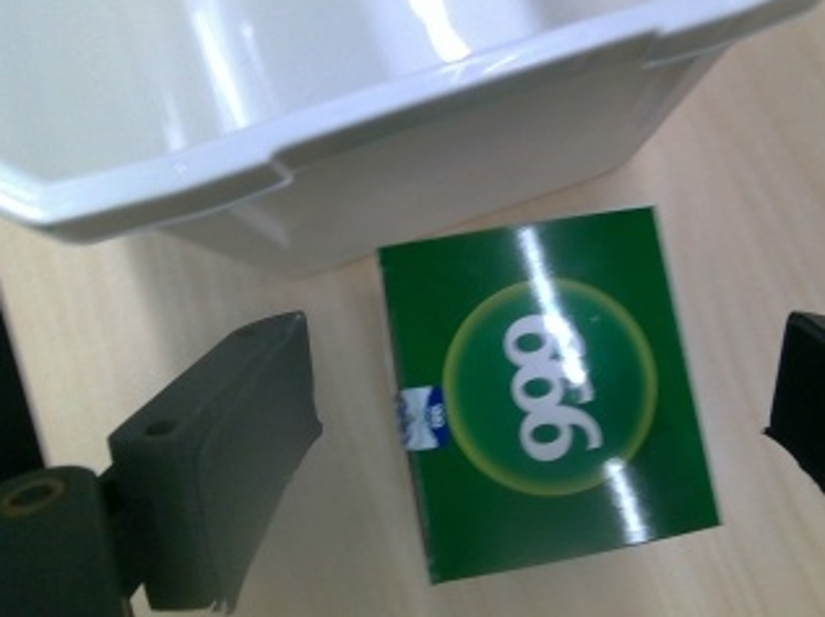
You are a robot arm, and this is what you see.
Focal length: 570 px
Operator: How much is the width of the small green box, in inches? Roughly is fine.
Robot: 3
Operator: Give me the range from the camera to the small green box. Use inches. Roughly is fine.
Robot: 6
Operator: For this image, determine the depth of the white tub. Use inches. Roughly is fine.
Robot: 4
